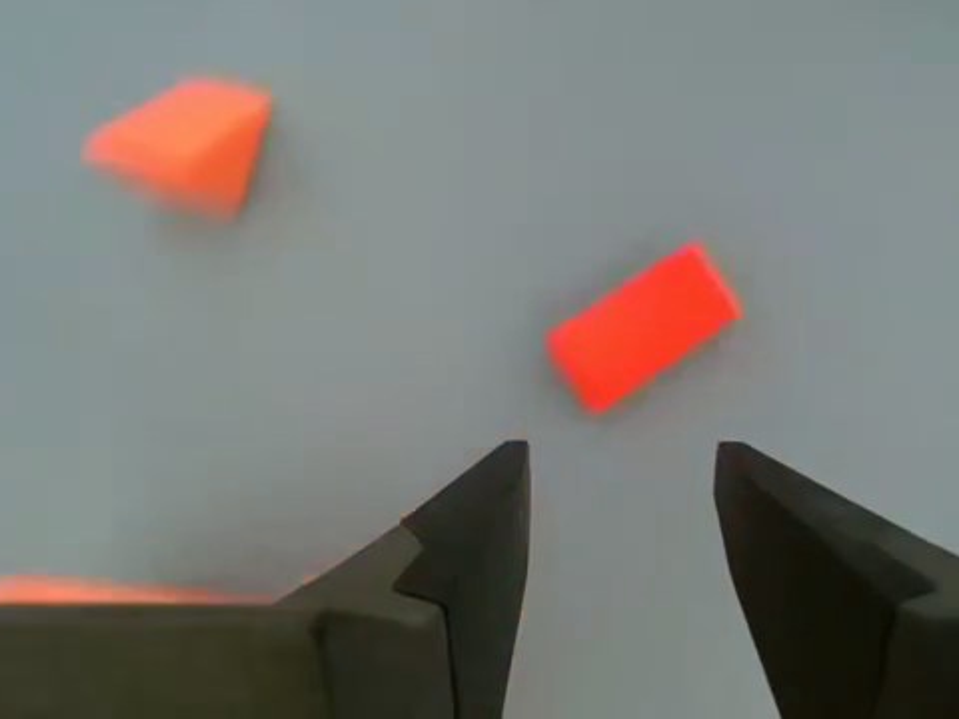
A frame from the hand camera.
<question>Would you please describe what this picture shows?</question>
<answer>A dark two-fingered gripper is over a plain grey surface with a red rectangular block, an orange angular block, and another orange object partly hidden at the lower left.</answer>
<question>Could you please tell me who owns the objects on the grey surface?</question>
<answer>Sorry, the photo can't show that.</answer>
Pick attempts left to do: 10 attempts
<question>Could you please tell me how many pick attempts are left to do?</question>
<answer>10 attempts are left.</answer>
<question>Does the red wedge block at (x=182, y=140) lie closer than 0.4 m to the tips of the claw?</question>
<answer>yes</answer>
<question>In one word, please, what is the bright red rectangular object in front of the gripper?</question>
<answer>Block</answer>
